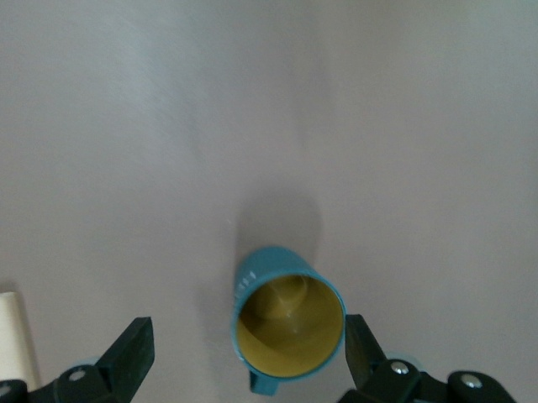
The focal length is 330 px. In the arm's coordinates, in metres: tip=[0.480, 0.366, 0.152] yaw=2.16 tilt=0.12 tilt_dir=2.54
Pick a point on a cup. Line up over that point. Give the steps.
Cup: at (288, 316)
Where the gripper would land: (244, 277)
Gap right in the picture ≈ 0.041 m
Gap up in the picture ≈ -0.054 m
Picture right, in the arm's axes = (cos(yaw), sin(yaw)) = (cos(2.16), sin(2.16)) = (-0.556, 0.831)
Picture up, in the arm's axes = (-sin(yaw), cos(yaw)) = (-0.831, -0.556)
Move = gap right * picture right + gap up * picture up = 0.041 * (-0.556, 0.831) + (-0.054) * (-0.831, -0.556) = (0.022, 0.064) m
Goal = tip + move = (0.480, 0.366) + (0.022, 0.064) = (0.502, 0.430) m
Length of the move = sqrt(0.022^2 + 0.064^2) = 0.068 m
Lined up already (within 0.02 m)? 0.068 >= 0.02, so no
